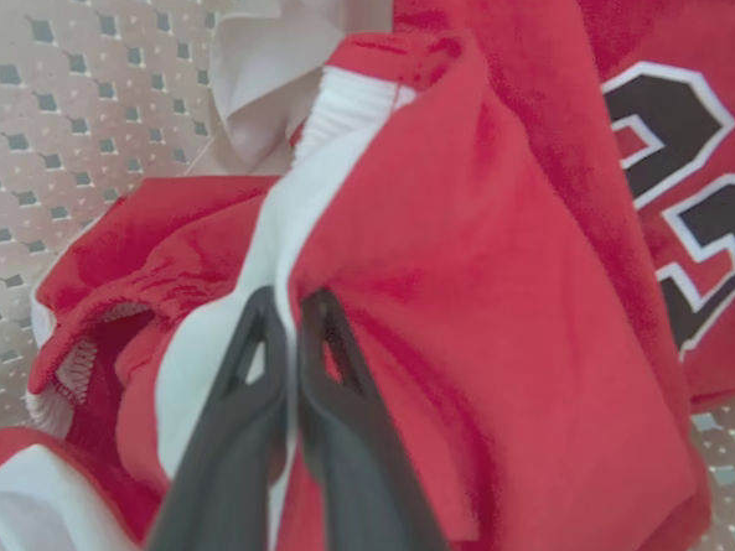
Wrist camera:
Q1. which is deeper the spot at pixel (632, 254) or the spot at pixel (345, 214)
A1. The spot at pixel (632, 254)

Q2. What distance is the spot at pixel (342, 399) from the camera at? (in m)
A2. 0.080 metres

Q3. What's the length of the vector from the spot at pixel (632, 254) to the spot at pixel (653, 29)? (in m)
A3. 0.052 metres

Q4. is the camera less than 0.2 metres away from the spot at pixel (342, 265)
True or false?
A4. True

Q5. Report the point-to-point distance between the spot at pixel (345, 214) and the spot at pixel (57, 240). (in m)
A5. 0.122 metres

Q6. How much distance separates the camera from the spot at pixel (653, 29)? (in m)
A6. 0.132 metres

